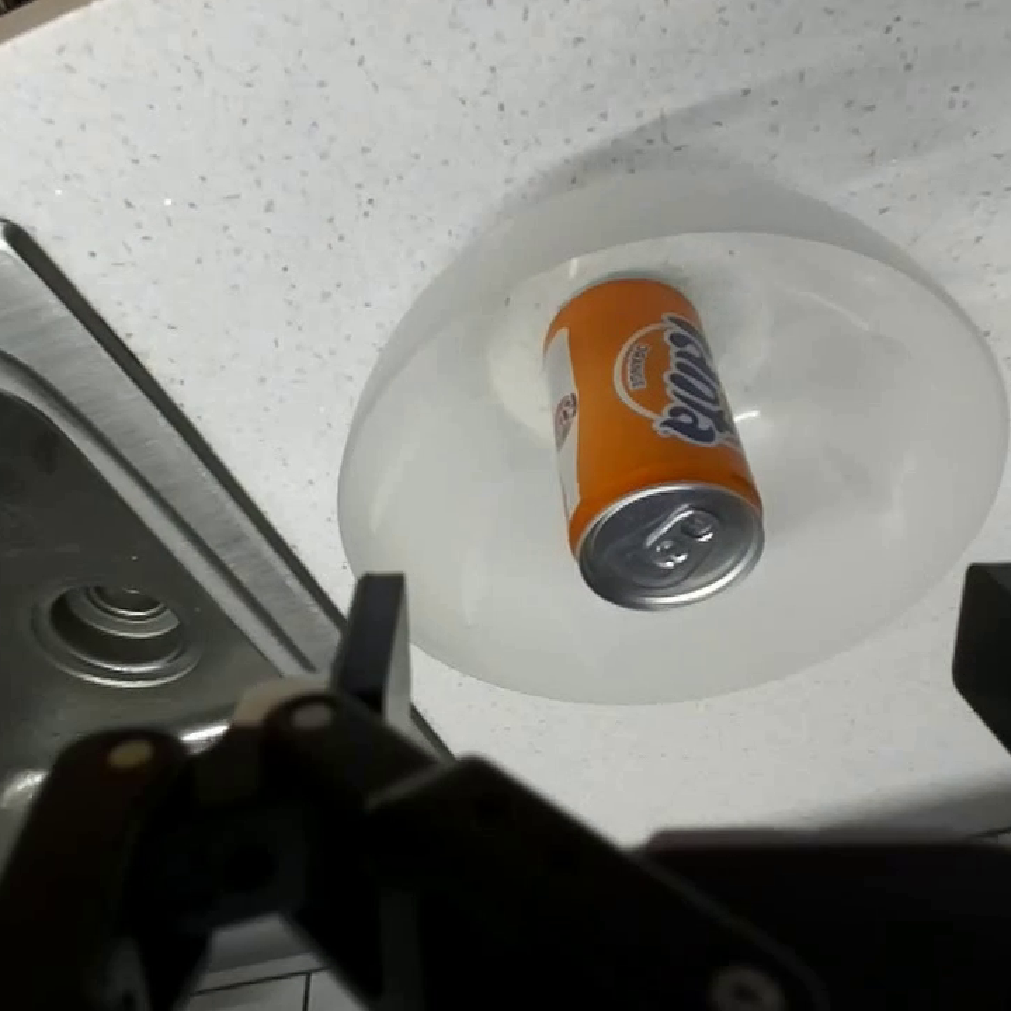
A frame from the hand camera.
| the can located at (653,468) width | 5.4cm |
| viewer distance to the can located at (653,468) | 28.4cm |
